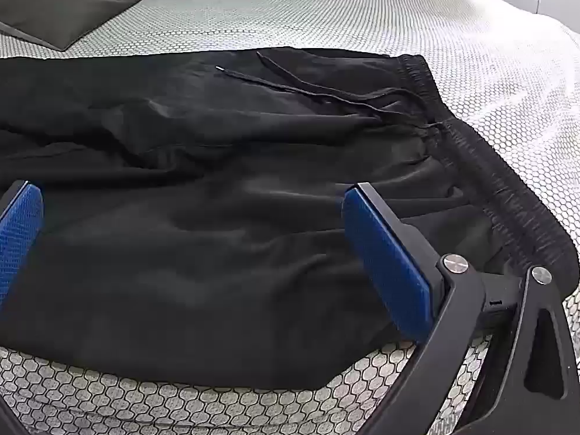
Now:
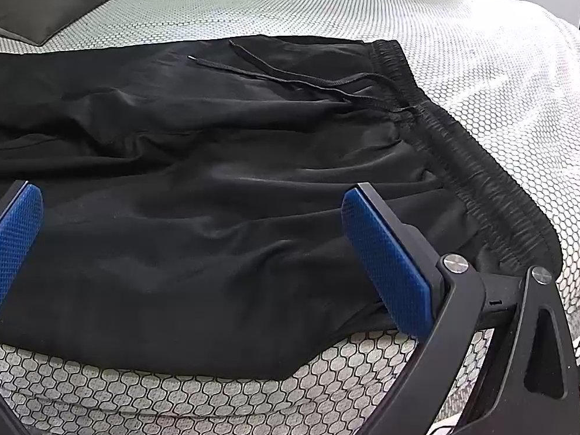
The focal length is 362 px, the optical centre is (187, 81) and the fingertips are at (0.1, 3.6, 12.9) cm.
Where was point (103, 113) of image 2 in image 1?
[136, 123]
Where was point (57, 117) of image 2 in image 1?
[88, 127]
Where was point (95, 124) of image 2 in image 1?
[128, 135]
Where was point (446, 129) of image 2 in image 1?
[473, 146]
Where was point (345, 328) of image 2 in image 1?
[377, 340]
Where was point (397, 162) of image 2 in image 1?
[425, 178]
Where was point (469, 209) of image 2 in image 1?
[494, 225]
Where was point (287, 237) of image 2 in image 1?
[323, 251]
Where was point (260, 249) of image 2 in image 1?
[297, 263]
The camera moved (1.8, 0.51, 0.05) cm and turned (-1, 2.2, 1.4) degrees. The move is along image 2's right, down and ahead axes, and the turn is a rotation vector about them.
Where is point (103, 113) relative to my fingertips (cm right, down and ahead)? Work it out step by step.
Same point in image 1: (136, 123)
Lens distortion: small
Corrected for the turn = (136, 123) rotated by (1, -2.2, -1.4) degrees = (123, 118)
Shift in x = 123 − 103 = 20 px
Pixels from centre = 123 − 187 = -64 px
Depth = (focal length × move right − pixels from centre × move ahead) / shift = (362 × 1.8 − (-64) × 0.05) / 20 = (651.6 − (-3.2)) / 20 = 654.8 / 20 = 32.7 cm
Right of the camera ≈ -7.8 cm
Down from the camera ≈ 2.9 cm
Offset = (right, down, depth) − fingertips = (-7.8, 2.9, 32.7) − (0.1, 3.6, 12.9) = (-7.9, -0.7, 19.8) cm
Is that point where the fingertips would close? no
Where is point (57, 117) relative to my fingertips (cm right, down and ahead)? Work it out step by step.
Same point in image 1: (88, 127)
Lens distortion: too large to triangulate
Estimated depth ≈ 33.4 cm
Right of the camera ≈ -12.7 cm
Down from the camera ≈ 3.5 cm
Offset = (right, down, depth) − fingertips = (-12.7, 3.5, 33.4) − (0.1, 3.6, 12.9) = (-12.8, -0.1, 20.5) cm
Is that point where the fingertips would close? no
